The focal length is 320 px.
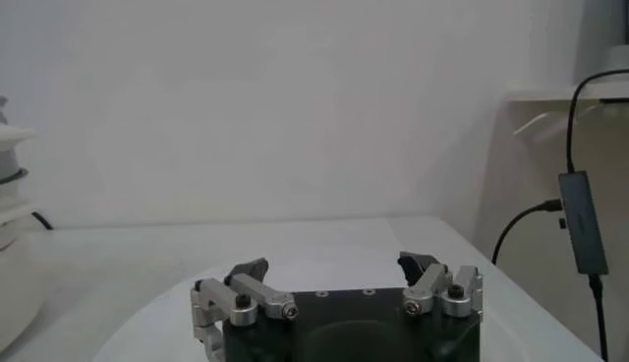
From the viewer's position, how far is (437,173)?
0.576 m

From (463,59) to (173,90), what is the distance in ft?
1.565

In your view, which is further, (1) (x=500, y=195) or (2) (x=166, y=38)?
(1) (x=500, y=195)

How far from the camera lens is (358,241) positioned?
49.9 cm

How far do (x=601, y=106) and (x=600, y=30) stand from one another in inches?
5.90

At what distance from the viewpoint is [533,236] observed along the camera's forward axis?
0.571 m

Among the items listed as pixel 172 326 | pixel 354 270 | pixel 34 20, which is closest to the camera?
pixel 172 326

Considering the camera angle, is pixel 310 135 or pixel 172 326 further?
pixel 310 135

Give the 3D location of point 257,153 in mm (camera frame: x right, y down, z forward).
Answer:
(-103, -57, 565)

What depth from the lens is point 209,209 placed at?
594 millimetres

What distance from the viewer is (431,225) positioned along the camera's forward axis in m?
0.551

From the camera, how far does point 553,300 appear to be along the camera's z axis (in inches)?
23.44

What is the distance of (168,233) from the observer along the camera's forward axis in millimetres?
566

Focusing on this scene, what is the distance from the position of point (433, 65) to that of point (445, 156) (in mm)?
155

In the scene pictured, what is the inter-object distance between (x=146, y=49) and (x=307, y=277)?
0.439m

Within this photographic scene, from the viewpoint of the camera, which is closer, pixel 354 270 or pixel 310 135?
pixel 354 270

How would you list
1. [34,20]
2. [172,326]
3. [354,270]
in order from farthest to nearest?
[34,20] > [354,270] > [172,326]

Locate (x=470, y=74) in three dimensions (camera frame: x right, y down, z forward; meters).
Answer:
(0.251, -0.184, 0.527)

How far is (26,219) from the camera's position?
23.17 inches

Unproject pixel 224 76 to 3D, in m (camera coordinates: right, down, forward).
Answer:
(-0.151, -0.180, 0.527)

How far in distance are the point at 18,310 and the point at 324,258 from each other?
0.322 metres

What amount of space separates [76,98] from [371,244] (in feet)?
1.770

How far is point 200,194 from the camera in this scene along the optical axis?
0.586 metres
